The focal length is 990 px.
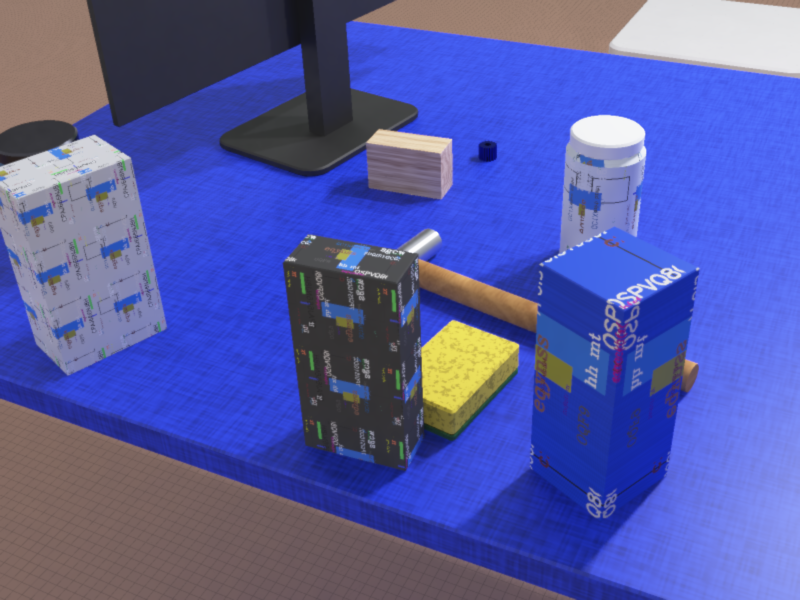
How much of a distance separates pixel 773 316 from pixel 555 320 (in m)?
0.334

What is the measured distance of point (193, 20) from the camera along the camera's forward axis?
1018mm

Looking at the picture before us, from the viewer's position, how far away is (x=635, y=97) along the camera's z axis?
4.249ft

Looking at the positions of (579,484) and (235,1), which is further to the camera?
(235,1)

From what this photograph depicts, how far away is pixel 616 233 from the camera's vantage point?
2.172 ft

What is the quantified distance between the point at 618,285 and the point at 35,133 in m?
0.612

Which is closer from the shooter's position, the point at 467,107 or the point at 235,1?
the point at 235,1

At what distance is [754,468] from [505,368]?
8.02 inches

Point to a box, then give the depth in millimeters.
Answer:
[80, 251], 810 millimeters

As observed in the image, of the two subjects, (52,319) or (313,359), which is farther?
(52,319)

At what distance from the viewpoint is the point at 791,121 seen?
121.7 cm

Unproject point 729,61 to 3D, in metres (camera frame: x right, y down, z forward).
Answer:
(0.718, -0.520, 2.147)

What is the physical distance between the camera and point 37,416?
6.444 ft

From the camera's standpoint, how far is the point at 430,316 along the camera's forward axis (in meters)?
0.905

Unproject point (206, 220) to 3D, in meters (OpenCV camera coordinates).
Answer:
(-0.210, -0.086, 1.069)

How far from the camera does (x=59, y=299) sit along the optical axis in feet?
2.676

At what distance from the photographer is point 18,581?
1622 millimetres

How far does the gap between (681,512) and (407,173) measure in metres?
0.520
